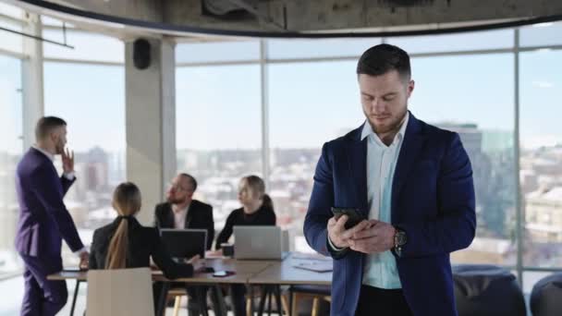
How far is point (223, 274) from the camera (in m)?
5.131
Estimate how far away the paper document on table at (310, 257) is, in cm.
594.1
